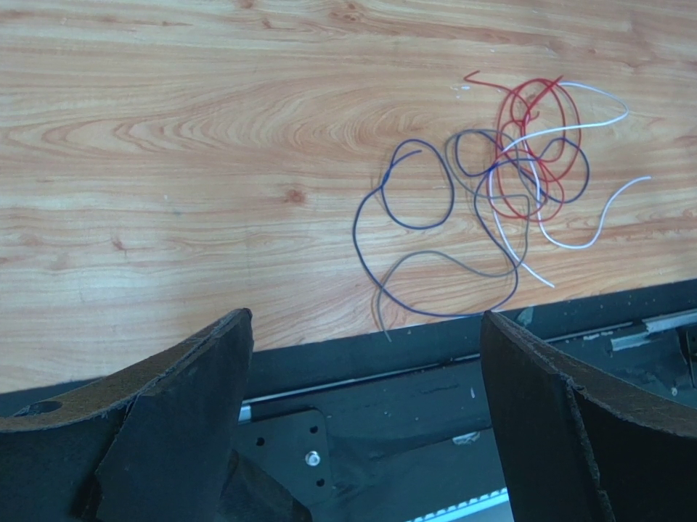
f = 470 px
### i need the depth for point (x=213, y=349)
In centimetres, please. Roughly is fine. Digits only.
11

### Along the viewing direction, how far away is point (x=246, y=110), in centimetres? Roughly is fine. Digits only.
37

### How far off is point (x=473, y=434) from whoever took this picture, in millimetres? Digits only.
402

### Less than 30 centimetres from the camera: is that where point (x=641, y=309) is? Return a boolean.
False

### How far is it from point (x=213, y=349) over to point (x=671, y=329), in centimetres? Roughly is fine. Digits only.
55

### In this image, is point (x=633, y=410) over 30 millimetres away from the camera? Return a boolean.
True

